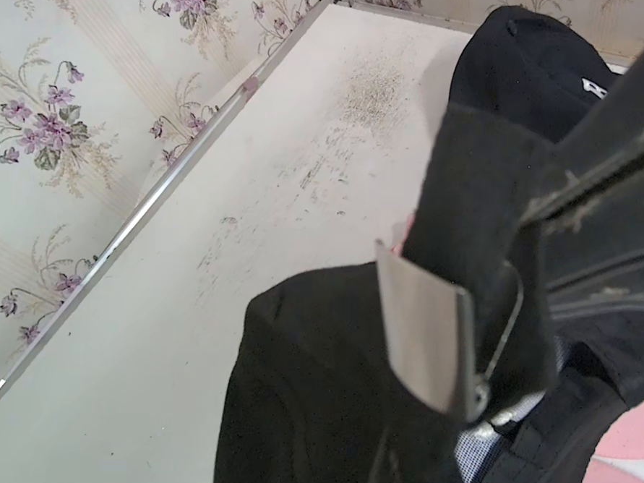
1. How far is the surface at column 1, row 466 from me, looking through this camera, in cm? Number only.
54
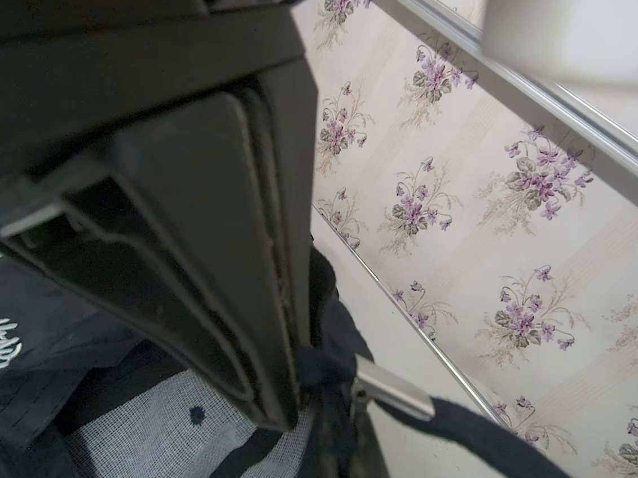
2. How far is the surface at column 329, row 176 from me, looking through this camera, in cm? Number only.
76
